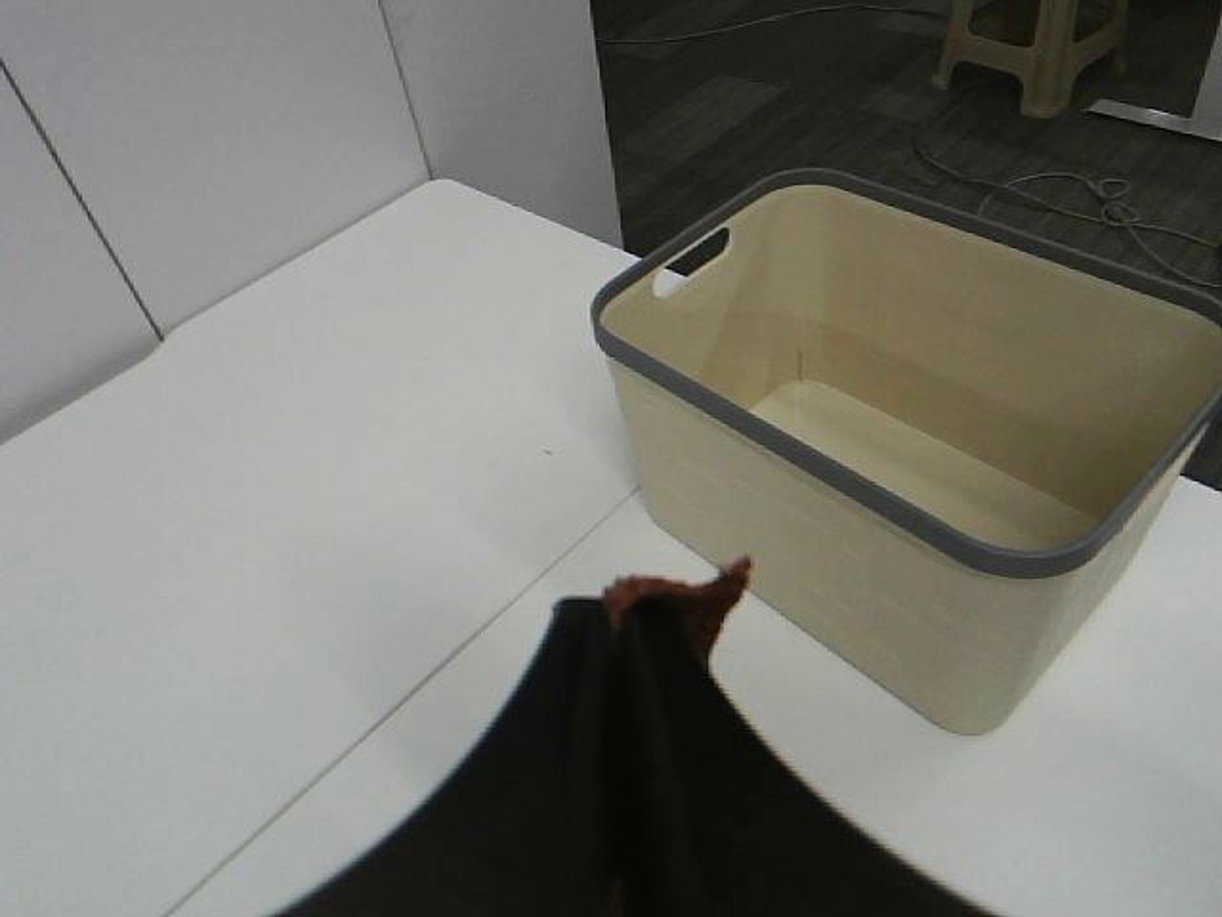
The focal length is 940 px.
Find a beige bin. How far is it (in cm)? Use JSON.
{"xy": [927, 409], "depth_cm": 78.8}
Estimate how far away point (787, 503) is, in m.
0.584
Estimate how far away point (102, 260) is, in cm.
100.3
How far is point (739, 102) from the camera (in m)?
2.919
